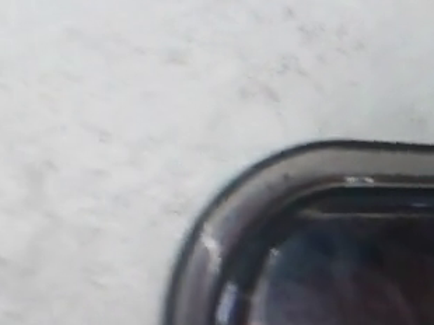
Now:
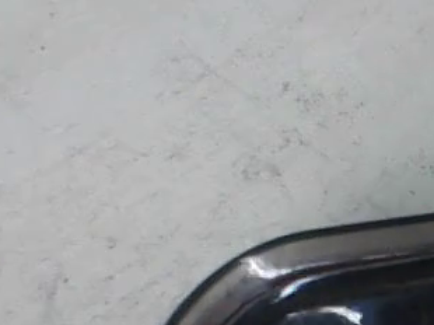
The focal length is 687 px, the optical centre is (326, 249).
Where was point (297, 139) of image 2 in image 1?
[296, 68]
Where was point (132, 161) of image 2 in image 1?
[133, 59]
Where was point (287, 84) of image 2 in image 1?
[291, 10]
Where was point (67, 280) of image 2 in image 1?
[58, 168]
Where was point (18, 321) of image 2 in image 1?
[4, 201]
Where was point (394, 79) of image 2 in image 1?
[390, 25]
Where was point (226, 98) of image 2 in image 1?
[231, 13]
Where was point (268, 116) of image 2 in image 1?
[270, 39]
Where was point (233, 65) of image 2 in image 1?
out of view
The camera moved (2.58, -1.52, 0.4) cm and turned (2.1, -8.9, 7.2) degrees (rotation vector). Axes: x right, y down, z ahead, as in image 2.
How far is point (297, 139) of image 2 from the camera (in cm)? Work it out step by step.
Same point in image 1: (296, 68)
Lens distortion: small
Corrected for the turn = (296, 68) rotated by (-2.1, 8.9, -7.2) degrees = (382, 93)
Parallax in x = 382 − 297 = 85 px
Pixels from centre = 382 − 326 = 56 px
Depth = (focal length × move right − pixels from centre × move ahead) / parallax = (687 × 2.58 − 56 × 0.4) / 85 = (1772.46 − 22.4) / 85 = 1750.06 / 85 = 20.6 cm
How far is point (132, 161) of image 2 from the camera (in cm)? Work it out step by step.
Same point in image 1: (133, 59)
Lens distortion: small
Corrected for the turn = (133, 59) rotated by (-2.1, 8.9, -7.2) degrees = (226, 110)
Parallax in x = 226 − 132 = 94 px
Pixels from centre = 226 − 326 = -100 px
Depth = (focal length × move right − pixels from centre × move ahead) / parallax = (687 × 2.58 − (-100) × 0.4) / 94 = (1772.46 − (-40)) / 94 = 1812.46 / 94 = 19.3 cm
